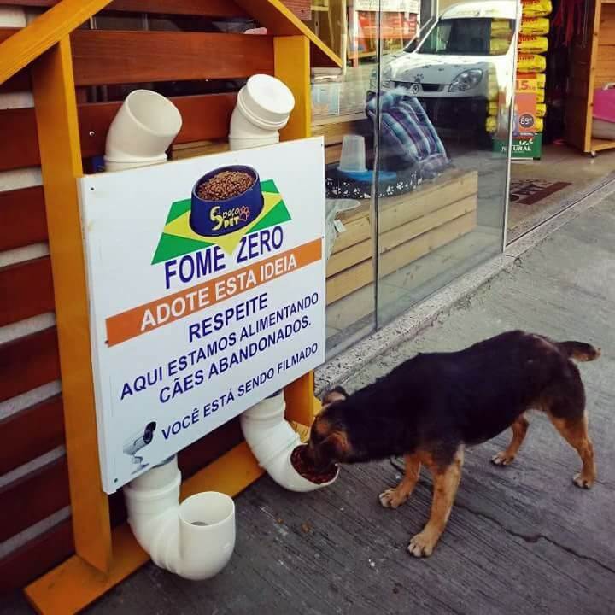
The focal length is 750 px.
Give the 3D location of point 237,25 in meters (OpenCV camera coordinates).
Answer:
(-0.28, -1.12, 2.99)

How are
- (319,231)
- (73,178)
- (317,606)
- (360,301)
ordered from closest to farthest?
(73,178)
(317,606)
(319,231)
(360,301)

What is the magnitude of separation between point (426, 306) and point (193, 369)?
2.73 metres

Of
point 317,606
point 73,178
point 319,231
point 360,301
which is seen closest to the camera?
point 73,178

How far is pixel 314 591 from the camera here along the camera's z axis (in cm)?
261

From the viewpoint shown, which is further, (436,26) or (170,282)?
(436,26)

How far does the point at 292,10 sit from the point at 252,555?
7.45ft

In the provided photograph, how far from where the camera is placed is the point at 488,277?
5602 millimetres

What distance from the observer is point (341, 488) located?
3184mm

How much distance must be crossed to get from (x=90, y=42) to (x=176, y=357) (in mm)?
1033

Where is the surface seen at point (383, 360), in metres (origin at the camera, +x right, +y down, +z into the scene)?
(0.44, 0.30, 4.32)

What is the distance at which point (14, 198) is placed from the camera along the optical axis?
7.23 ft

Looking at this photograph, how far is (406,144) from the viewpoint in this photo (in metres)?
4.85

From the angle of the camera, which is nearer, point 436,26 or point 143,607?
point 143,607

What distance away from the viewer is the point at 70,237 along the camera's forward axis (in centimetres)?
222

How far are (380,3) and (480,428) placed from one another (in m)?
2.67

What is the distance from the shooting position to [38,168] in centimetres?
226

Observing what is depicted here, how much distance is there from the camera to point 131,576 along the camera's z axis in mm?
2648

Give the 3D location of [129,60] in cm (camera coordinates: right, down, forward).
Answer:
(-58, -80, 243)

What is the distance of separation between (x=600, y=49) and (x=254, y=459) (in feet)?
33.1

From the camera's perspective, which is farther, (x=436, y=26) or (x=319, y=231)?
(x=436, y=26)

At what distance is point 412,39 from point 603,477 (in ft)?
9.77

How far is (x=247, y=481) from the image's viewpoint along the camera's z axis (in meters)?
3.16
